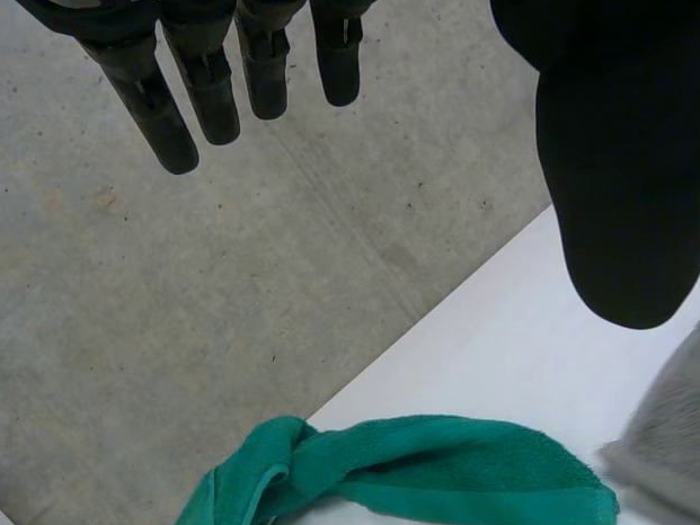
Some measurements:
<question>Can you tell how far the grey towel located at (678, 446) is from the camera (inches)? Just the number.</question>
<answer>9.2</answer>
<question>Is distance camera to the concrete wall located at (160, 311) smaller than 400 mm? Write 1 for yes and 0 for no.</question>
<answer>0</answer>
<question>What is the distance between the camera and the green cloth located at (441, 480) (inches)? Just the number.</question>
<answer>12.2</answer>
